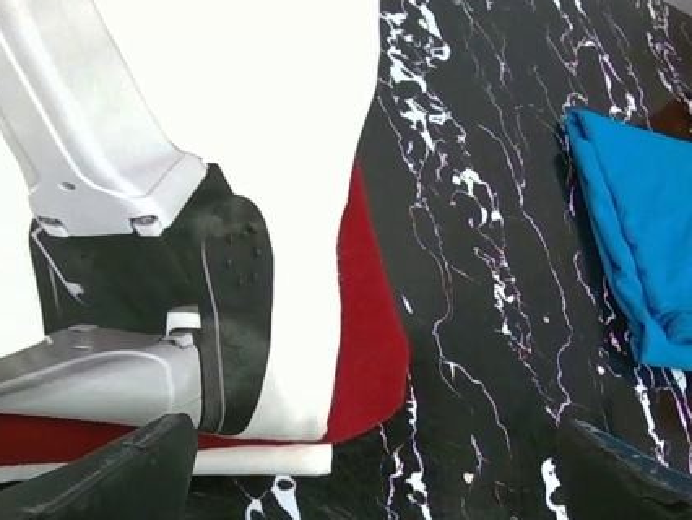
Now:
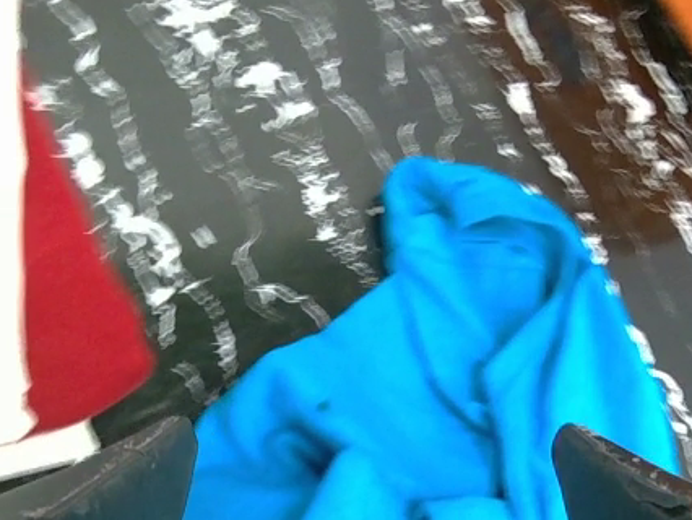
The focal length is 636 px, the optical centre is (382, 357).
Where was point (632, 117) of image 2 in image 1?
out of view
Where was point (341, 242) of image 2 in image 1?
[516, 340]
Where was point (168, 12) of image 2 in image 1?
[408, 107]
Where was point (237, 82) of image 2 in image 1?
[449, 179]
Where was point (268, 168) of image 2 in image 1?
[466, 258]
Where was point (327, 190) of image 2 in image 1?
[506, 291]
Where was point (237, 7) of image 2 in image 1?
[452, 119]
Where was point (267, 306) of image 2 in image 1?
[453, 380]
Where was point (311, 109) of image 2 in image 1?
[499, 218]
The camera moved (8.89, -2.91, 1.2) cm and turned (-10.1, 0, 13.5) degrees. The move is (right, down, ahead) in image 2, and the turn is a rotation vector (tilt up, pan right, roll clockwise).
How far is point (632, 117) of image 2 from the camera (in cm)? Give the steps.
Same point in image 1: out of view, so can't triangulate
Depth ≈ 50.4 cm
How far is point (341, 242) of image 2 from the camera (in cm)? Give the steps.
Same point in image 1: (516, 340)
Lens distortion: small
With the camera's turn undone = (516, 340) rotated by (10.1, 0, -13.5) degrees = (498, 195)
Shift in x = 498 − 341 = 157 px
Pixels from centre = 498 − 382 = 116 px
Depth = (focal length × move right − pixels from centre × move ahead) / shift = (636 × 8.89 − 116 × 1.2) / 157 = (5654.04 − 139.2) / 157 = 5514.84 / 157 = 35.1 cm
